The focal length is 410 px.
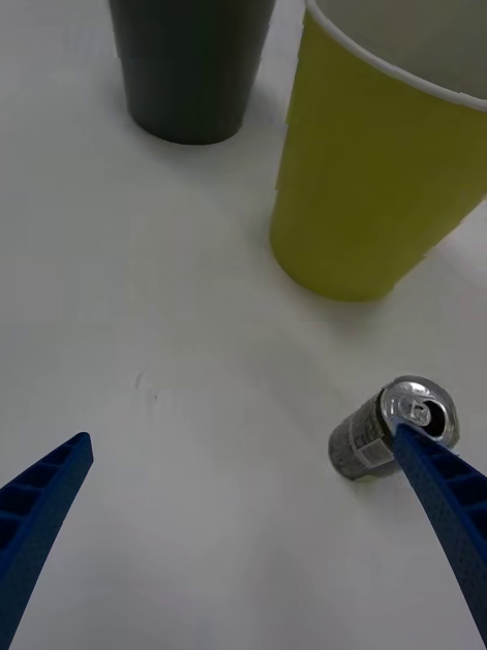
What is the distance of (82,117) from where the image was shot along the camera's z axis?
1.638 ft

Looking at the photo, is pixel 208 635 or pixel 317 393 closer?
pixel 208 635

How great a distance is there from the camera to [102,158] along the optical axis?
0.466m

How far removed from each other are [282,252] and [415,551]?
0.281m

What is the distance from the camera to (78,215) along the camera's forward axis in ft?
1.349

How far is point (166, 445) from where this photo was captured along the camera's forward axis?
30.7 cm

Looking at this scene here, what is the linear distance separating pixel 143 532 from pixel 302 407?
0.514ft

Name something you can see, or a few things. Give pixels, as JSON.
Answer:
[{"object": "can", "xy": [390, 431]}]

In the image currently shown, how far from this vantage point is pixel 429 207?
0.289 meters

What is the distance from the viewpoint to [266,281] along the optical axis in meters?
0.413

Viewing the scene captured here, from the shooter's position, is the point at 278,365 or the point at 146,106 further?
the point at 146,106

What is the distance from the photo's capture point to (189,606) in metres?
0.254

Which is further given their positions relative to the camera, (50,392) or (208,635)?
(50,392)

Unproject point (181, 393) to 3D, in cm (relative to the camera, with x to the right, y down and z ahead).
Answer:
(-5.1, 5.6, 33.2)

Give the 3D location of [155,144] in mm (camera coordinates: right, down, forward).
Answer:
(-108, -223, 498)

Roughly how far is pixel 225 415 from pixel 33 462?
0.143 meters

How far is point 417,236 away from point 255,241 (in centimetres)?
17.2

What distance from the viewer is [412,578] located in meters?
0.294
